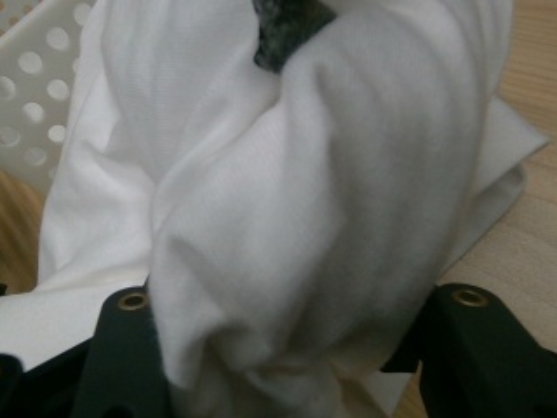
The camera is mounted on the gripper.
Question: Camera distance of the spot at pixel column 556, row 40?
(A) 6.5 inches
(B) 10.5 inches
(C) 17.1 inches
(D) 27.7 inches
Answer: A

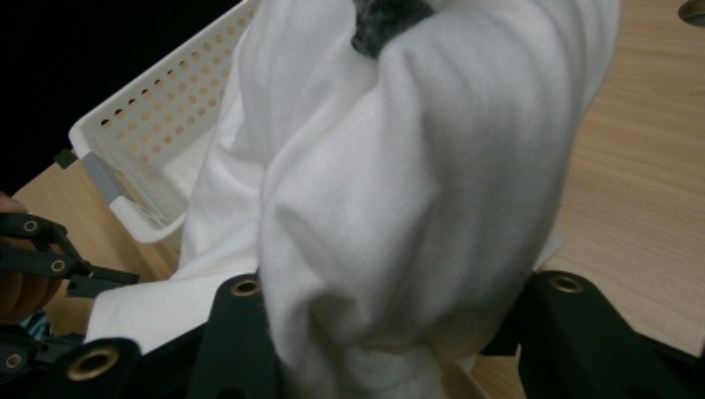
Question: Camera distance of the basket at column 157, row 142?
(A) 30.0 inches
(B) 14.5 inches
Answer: B

